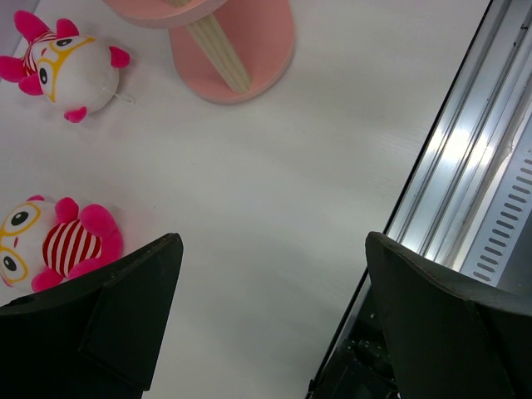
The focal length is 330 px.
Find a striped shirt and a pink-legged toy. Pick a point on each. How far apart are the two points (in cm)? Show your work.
Striped shirt: at (69, 244), depth ≈ 42.4 cm
Pink-legged toy: at (52, 243), depth ≈ 42.4 cm
Offset across the image ≈ 2.2 cm
Depth offset = 42.4 - 42.4 = 0.0 cm
Distance = √(offset across the image² + depth offset²) = √(2.2² + 0.0²) = 2.2 cm
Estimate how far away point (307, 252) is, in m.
0.413
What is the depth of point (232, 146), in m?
0.453
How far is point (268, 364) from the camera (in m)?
0.408
